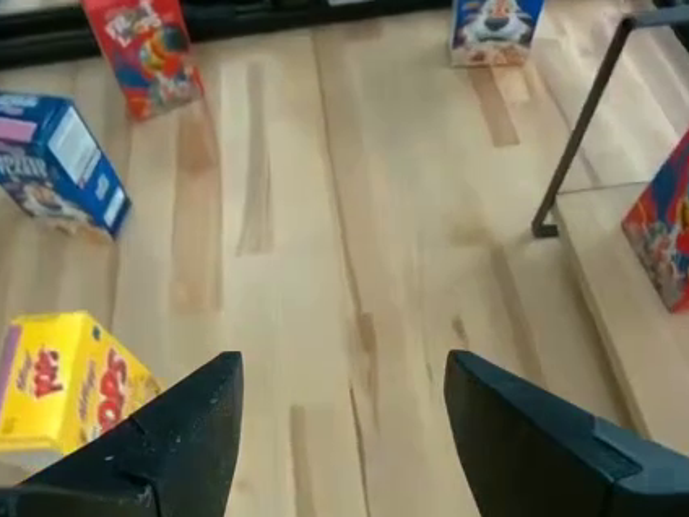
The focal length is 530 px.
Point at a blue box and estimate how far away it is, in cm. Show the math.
Pixel: (493, 23)
Edge pixels: (452, 32), (533, 32)
Apparent span = 533 - 452 = 81 px
Actual span ≈ 7.3 cm
Distance from the camera = focal length · actual span / apparent span = 530 · 7.3 / 81 = 47.8 cm
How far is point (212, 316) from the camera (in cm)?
40.3
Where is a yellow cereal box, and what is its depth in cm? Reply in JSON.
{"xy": [73, 384], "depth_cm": 26.0}
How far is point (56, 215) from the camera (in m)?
0.426
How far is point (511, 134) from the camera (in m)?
0.464
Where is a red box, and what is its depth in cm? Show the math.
Pixel: (138, 25)
Edge pixels: (109, 61), (186, 31)
Apparent span = √((186 - 109)² + (61 - 31)²) = 83 px
Actual span ≈ 7.3 cm
Distance from the camera = focal length · actual span / apparent span = 530 · 7.3 / 83 = 46.6 cm
